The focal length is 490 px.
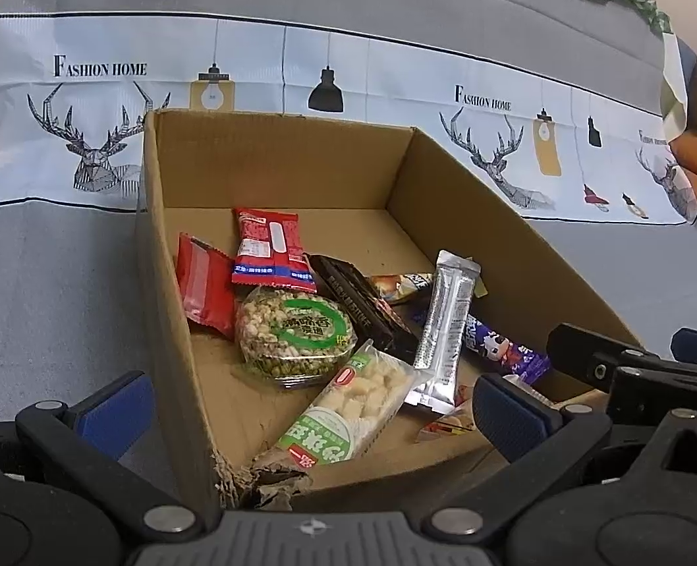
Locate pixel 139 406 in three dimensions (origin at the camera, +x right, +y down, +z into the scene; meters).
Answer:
(-0.055, 0.034, 0.120)

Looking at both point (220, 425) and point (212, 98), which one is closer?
point (220, 425)

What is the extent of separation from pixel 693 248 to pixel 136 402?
1.100 metres

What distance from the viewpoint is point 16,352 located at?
0.989ft

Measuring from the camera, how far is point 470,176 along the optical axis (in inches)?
17.39

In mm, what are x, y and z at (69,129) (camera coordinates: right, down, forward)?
(-356, -195, 532)

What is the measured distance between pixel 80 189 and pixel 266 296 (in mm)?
278

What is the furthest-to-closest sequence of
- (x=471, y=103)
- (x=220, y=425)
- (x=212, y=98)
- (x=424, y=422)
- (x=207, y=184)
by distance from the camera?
1. (x=471, y=103)
2. (x=212, y=98)
3. (x=207, y=184)
4. (x=424, y=422)
5. (x=220, y=425)

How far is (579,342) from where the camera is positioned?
181 mm

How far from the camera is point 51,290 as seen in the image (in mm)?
357

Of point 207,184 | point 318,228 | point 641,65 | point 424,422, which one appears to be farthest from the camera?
point 641,65

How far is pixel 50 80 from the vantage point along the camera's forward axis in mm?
493

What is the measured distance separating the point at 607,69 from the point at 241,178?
93.3cm

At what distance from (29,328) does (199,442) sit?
0.237 m

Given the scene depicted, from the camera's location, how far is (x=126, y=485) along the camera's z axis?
0.216 feet

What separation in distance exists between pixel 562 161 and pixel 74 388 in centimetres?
89.9

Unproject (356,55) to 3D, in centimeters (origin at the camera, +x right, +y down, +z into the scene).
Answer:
(1.6, -33.9, 67.9)

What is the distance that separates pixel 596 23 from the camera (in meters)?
0.871

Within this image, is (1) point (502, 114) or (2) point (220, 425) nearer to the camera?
(2) point (220, 425)

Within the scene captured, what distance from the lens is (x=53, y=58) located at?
1.594 feet

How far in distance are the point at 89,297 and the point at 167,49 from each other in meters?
0.374

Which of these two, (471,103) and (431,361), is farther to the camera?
(471,103)

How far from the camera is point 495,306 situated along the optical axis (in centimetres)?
42.2
